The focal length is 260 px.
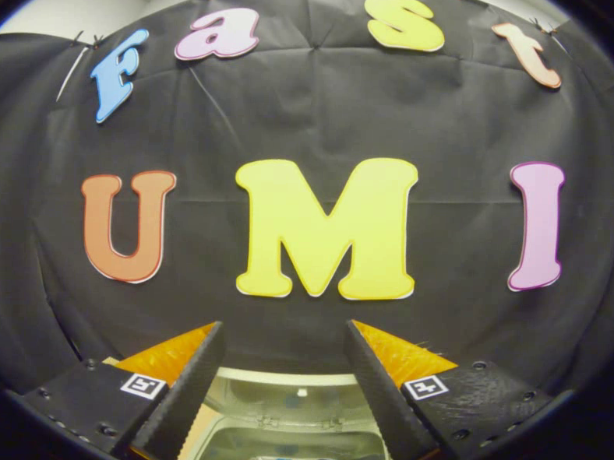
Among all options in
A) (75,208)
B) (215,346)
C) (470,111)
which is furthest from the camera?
(75,208)

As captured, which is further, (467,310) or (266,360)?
(266,360)

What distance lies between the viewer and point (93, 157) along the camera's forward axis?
0.459 m

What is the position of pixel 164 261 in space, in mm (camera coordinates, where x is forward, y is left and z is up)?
(478, 311, -83)

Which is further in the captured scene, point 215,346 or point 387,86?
point 387,86

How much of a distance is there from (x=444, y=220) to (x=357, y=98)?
0.313m

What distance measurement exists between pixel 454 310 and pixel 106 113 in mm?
1017

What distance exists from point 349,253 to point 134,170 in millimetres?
522

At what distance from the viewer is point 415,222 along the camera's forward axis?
1.405ft

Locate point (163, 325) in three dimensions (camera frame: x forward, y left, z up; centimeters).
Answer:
(48.6, 33.9, -26.8)

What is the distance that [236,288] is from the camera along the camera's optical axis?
47.6cm

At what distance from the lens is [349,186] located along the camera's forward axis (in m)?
0.440

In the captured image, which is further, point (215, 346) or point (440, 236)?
point (440, 236)

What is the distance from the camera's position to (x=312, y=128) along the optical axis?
0.438 m

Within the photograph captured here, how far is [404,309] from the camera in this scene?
0.442m

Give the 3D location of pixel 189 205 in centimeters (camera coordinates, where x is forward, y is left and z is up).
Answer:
(46.9, 24.0, 5.7)

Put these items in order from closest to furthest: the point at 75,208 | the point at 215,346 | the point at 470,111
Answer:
the point at 215,346
the point at 470,111
the point at 75,208

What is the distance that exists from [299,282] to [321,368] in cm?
24.3

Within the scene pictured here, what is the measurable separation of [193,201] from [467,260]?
56.1 cm

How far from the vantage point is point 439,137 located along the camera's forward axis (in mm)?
401

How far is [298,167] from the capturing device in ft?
1.470

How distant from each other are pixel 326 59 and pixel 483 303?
0.661 meters

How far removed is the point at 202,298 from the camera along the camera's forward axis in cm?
48.1
